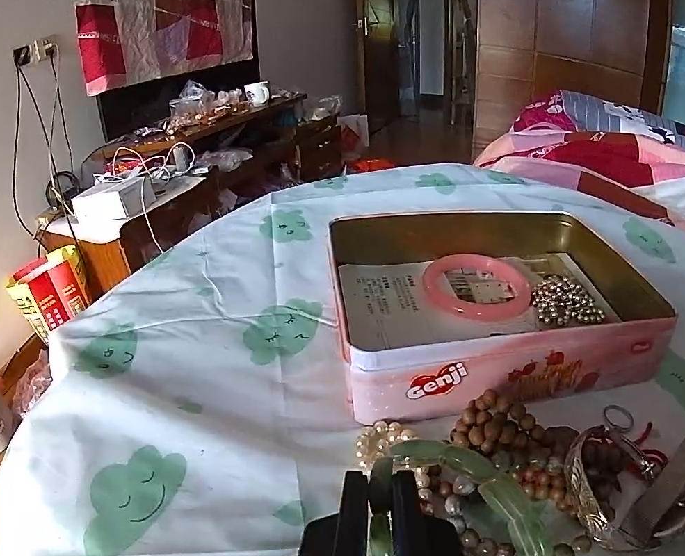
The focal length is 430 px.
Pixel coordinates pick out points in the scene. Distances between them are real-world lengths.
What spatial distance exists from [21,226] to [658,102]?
3.28 m

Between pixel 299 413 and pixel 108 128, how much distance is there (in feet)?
4.83

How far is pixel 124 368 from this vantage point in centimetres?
23.9

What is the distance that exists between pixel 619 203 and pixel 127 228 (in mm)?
1121

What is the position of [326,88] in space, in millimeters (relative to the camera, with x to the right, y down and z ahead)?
(-124, -1296, 2704)

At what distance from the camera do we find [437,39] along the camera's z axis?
4.38 meters

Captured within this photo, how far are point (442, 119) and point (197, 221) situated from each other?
11.597 feet

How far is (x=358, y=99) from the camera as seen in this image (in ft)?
10.36

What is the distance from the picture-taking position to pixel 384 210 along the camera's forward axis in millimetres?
417

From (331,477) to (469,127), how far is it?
13.244 ft

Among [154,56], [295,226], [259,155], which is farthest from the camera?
[259,155]

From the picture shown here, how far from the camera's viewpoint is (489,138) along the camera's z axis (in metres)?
2.99

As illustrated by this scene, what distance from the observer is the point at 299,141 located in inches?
72.96

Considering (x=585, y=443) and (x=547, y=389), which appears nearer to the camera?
(x=585, y=443)

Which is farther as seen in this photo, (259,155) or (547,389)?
(259,155)

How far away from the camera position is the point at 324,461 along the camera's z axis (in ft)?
0.60

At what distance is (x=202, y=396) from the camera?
219mm

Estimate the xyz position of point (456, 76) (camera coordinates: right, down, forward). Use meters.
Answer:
(1.148, -2.237, 4.151)

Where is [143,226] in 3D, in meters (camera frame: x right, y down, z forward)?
(-0.553, -0.167, 1.109)

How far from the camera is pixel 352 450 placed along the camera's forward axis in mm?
188

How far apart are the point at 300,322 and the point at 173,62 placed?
5.123ft

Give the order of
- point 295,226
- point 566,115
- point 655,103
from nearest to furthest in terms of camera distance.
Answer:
point 295,226, point 566,115, point 655,103

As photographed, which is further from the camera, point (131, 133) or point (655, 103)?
point (655, 103)
